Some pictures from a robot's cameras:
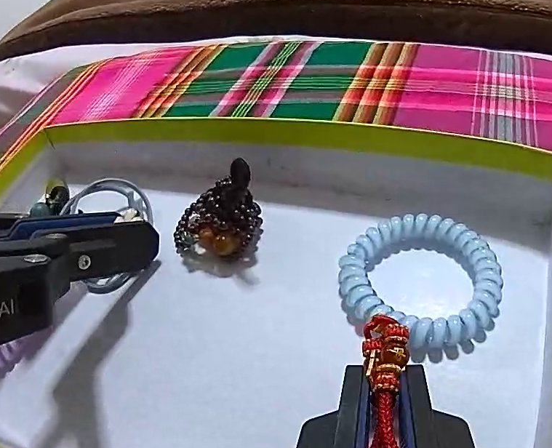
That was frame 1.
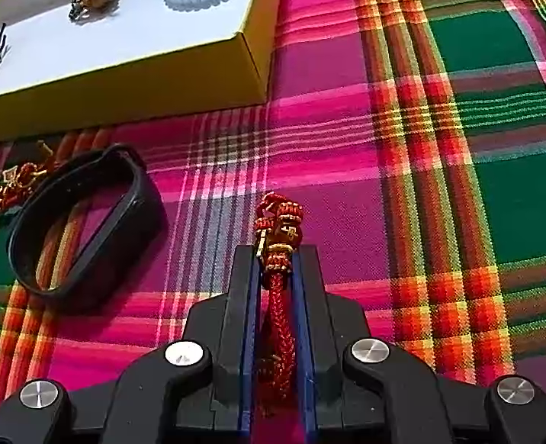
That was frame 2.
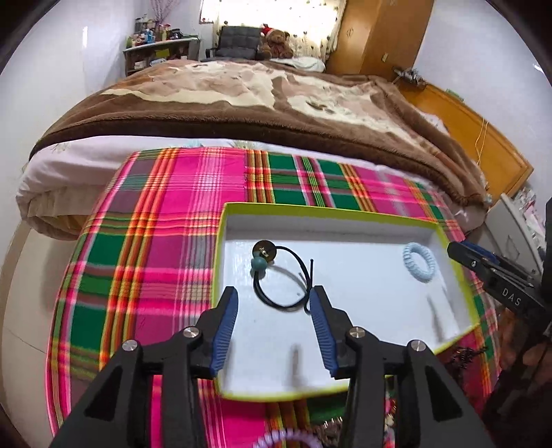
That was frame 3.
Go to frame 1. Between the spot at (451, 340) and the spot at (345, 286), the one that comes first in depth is the spot at (451, 340).
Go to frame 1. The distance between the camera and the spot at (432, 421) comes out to 3.2 inches.
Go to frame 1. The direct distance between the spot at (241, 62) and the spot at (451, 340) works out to 9.5 inches.
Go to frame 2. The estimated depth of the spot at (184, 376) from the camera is 2.9 inches.
